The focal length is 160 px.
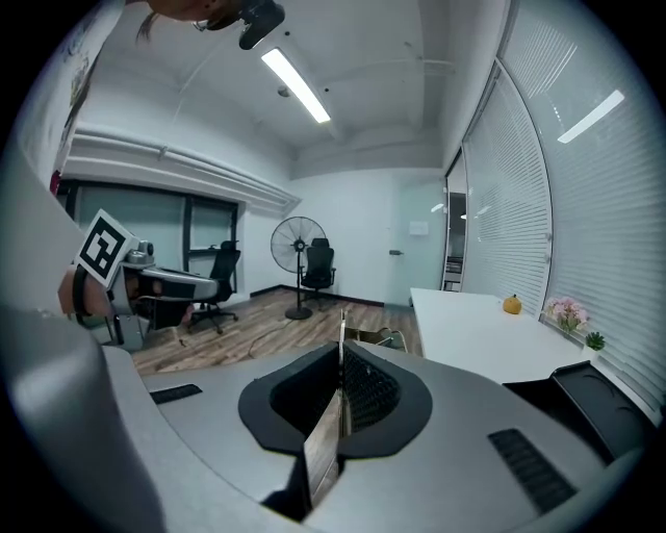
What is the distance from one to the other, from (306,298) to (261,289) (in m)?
0.986

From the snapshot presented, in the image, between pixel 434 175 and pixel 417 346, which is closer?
pixel 417 346

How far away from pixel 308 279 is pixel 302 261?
0.346m

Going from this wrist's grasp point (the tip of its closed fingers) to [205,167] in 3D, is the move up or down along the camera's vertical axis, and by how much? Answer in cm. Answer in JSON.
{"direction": "up", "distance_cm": 122.2}

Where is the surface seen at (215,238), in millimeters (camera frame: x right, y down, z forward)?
(-2095, -397, 2303)

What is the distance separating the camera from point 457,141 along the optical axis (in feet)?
4.324

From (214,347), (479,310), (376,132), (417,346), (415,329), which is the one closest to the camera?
(479,310)

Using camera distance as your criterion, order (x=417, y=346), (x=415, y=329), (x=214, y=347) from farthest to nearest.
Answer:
(x=415, y=329) > (x=417, y=346) > (x=214, y=347)

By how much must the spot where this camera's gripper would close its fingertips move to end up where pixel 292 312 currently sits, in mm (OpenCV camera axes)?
(-655, 715, 2139)

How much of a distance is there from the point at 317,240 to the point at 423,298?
2.295 meters

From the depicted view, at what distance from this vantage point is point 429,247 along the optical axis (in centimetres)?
229.0

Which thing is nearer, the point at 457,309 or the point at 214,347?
the point at 457,309

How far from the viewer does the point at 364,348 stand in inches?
3.60

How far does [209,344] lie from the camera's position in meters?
1.275

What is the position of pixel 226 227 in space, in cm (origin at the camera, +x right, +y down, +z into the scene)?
(-200.1, -62.2, 245.6)

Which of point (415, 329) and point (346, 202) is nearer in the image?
point (415, 329)

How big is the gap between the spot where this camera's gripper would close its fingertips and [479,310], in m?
0.828

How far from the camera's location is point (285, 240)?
79.46 inches

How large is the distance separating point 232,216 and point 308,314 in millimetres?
2223

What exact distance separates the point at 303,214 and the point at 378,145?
2.067 m

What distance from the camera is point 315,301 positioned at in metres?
2.903

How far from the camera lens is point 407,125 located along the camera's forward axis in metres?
2.289

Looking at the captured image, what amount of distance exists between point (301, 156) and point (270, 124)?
1.038 meters

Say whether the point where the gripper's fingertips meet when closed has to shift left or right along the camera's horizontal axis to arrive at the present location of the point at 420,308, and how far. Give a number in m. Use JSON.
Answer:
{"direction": "right", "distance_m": 0.381}

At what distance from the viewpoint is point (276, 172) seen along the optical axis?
287.8 centimetres

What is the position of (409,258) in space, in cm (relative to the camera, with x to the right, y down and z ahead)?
(118.5, -5.1, 242.6)

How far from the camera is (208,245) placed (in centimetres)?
219.3
